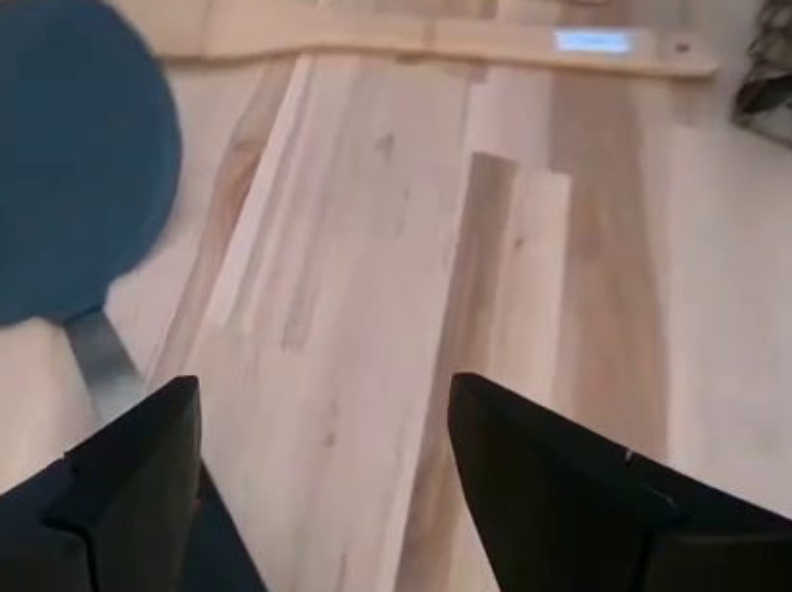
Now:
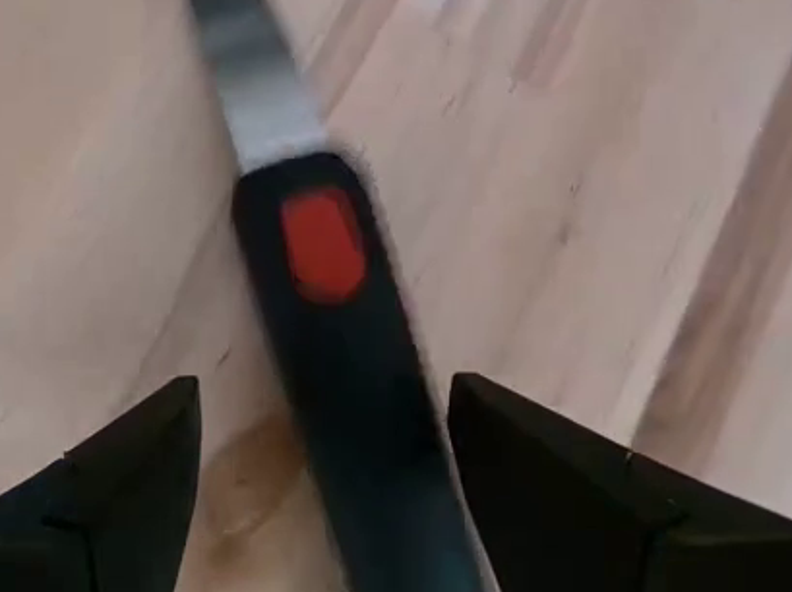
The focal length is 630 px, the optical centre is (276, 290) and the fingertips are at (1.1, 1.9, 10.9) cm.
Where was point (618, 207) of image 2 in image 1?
[361, 415]
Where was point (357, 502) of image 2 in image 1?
out of view
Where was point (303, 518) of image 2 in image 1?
out of view
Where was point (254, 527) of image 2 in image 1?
out of view
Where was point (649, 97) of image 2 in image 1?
[368, 341]
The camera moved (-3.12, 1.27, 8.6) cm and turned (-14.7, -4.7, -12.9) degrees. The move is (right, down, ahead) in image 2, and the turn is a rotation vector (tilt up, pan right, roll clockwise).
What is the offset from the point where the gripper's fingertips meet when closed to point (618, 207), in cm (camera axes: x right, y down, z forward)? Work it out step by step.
In image 1: (361, 415)
Lens distortion: small
With the camera's turn undone = (361, 415) rotated by (14.7, 4.7, 12.9) degrees = (400, 275)
Parallax in x = 400 - 618 = -218 px
Pixels from centre = 400 - 276 = 124 px
Depth = (focal length · move right - pixels from centre · move ahead) / parallax = (630 · (-3.12) - 124 · 8.6) / (-218) = (-1965.6 - 1066.4) / (-218) = -3032 / (-218) = 13.9 cm
Right of the camera = (x - centre x) · depth / focal length = (618 - 276) · 13.9 / 630 = 7.5 cm
Down from the camera = (y - centre y) · depth / focal length = (207 - 290) · 13.9 / 630 = -1.8 cm
From the fingertips = (right, down, depth) - fingertips = (7.5, -1.8, 13.9) - (1.1, 1.9, 10.9) = (6.4, -3.7, 3.0) cm
Between the fingers? no
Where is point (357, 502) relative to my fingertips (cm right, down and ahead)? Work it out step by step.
In image 1: out of view, so can't triangulate
Depth ≈ 11.3 cm
Right of the camera = (x - centre x) · depth / focal length = (357 - 276) · 11.3 / 630 = 1.5 cm
Down from the camera = (y - centre y) · depth / focal length = (502 - 290) · 11.3 / 630 = 3.8 cm
From the fingertips = (right, down, depth) - fingertips = (1.5, 3.8, 11.3) - (1.1, 1.9, 10.9) = (0.4, 1.9, 0.4) cm
Between the fingers? no
